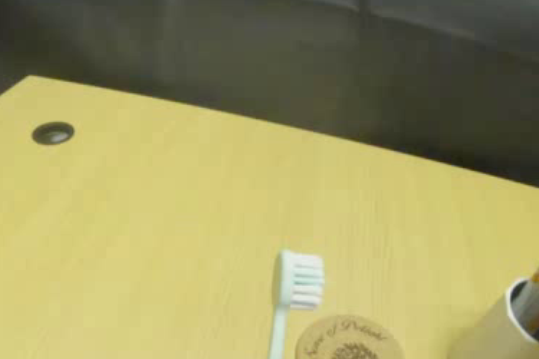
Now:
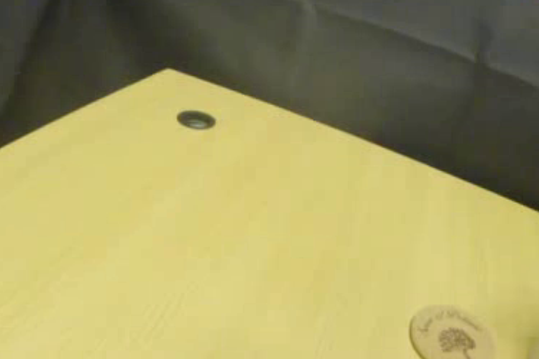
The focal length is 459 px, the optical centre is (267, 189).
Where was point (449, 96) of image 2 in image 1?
[335, 55]
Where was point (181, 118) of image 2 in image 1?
[38, 133]
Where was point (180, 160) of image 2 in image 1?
[36, 183]
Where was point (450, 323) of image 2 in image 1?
[346, 338]
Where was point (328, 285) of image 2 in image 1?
[194, 311]
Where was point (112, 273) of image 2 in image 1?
out of view
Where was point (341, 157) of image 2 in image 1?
[217, 144]
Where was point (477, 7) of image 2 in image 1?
out of view
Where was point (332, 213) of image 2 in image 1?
[202, 218]
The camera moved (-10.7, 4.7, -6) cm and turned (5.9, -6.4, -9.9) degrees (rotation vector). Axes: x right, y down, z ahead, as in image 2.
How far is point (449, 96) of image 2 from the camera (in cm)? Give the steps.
In image 1: (335, 55)
Lens distortion: too large to triangulate
Depth ≈ 79.3 cm
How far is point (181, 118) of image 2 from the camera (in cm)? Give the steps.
In image 1: (38, 133)
Lens distortion: too large to triangulate
Depth ≈ 71.0 cm
